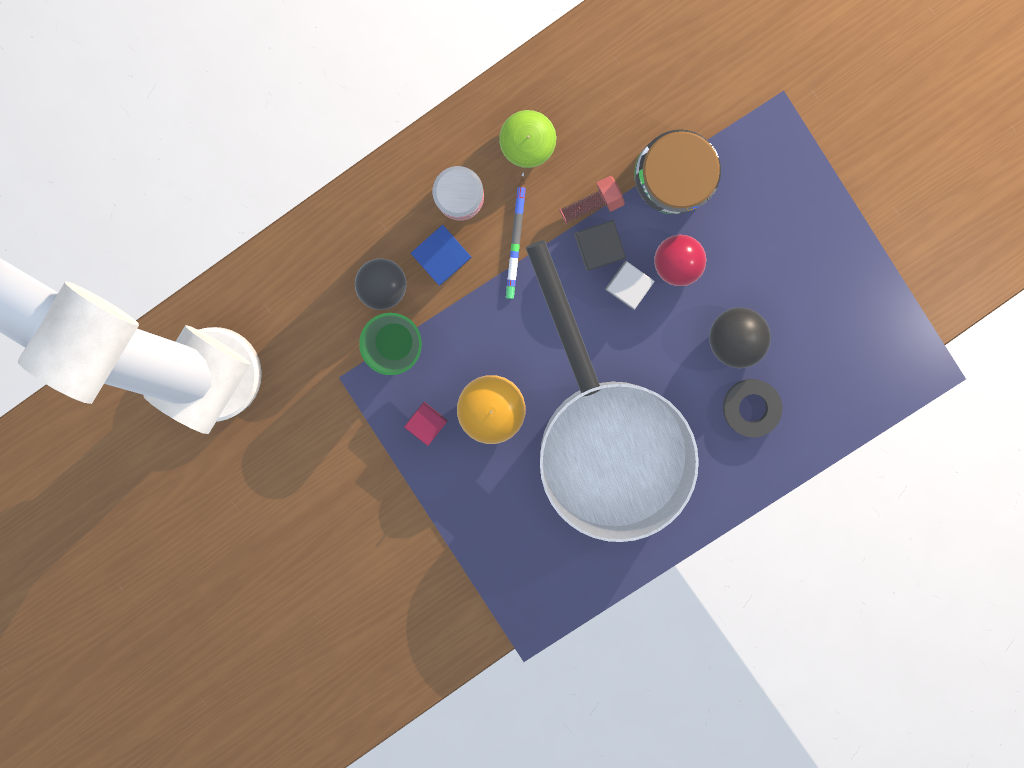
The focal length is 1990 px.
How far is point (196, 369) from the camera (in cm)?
201.7
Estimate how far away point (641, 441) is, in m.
2.222
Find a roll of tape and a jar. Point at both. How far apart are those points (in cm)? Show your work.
Roll of tape: pixel (768, 416), depth ≈ 220.7 cm
Jar: pixel (677, 172), depth ≈ 211.5 cm
Gap across the image ≈ 28.2 cm
Depth gap = 220.7 - 211.5 = 9.2 cm
Straight-line distance = sqrt(gap across the image^2 + depth gap^2) = sqrt(28.2^2 + 9.2^2) = 29.7 cm
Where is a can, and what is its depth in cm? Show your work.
Location: (458, 193)
Opposite edges: (458, 166), (458, 220)
Size in the image = 220 - 166 = 54 px
Physical size ≈ 5.6 cm
Depth = focal length * physical size / size in the image = 1990 * 5.6 / 54 = 206.4 cm
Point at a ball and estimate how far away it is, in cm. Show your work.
Location: (380, 284)
Opposite edges: (362, 266), (398, 302)
Size in the image = sqrt((398 - 362)^2 + (302 - 266)^2) = 51 px
Physical size ≈ 5.5 cm
Depth = focal length * physical size / size in the image = 1990 * 5.5 / 51 = 214.6 cm
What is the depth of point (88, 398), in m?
1.841
